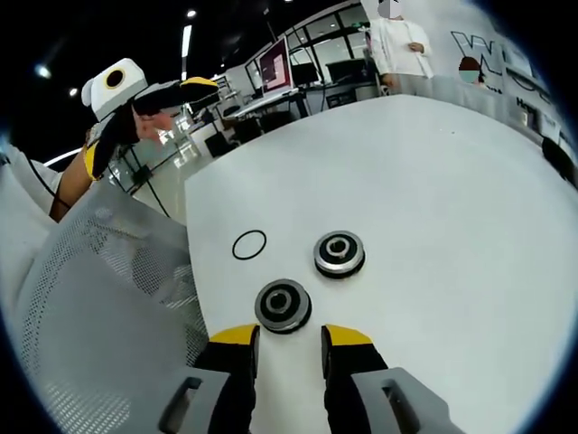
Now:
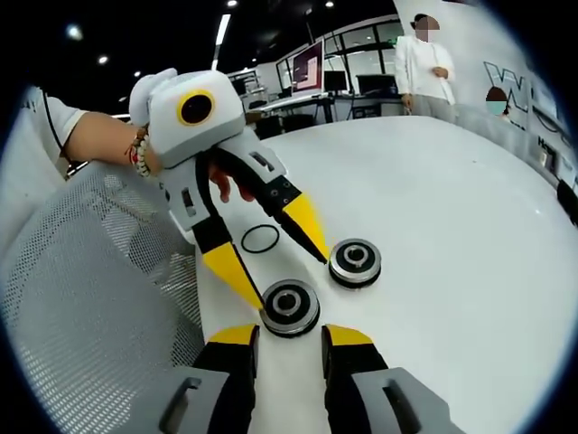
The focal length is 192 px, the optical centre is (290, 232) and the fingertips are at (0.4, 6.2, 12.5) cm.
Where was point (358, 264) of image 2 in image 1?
[342, 255]
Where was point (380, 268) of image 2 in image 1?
[364, 256]
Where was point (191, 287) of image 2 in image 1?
[195, 299]
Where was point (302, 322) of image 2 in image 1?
[294, 318]
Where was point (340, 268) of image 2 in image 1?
[324, 261]
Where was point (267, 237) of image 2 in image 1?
[256, 242]
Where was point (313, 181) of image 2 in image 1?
[293, 179]
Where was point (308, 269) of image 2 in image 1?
[295, 267]
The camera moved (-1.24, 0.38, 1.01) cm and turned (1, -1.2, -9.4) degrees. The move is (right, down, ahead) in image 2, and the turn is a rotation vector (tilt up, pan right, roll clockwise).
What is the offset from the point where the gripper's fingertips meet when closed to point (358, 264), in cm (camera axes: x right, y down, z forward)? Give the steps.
Same point in image 1: (342, 255)
Lens distortion: too large to triangulate
Estimated depth ≈ 13.6 cm
Right of the camera ≈ 5.1 cm
Down from the camera ≈ 2.4 cm
Offset = (right, down, depth) - fingertips = (5.1, 2.4, 13.6) - (0.4, 6.2, 12.5) = (4.7, -3.8, 1.1) cm
Would closing now pinch that exact spot? no
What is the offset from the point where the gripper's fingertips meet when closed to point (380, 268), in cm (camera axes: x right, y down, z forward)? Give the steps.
Same point in image 1: (364, 256)
Lens distortion: too large to triangulate
Estimated depth ≈ 13.8 cm
Right of the camera ≈ 7.1 cm
Down from the camera ≈ 2.9 cm
Offset = (right, down, depth) - fingertips = (7.1, 2.9, 13.8) - (0.4, 6.2, 12.5) = (6.7, -3.3, 1.3) cm
Would closing now pinch that exact spot? no
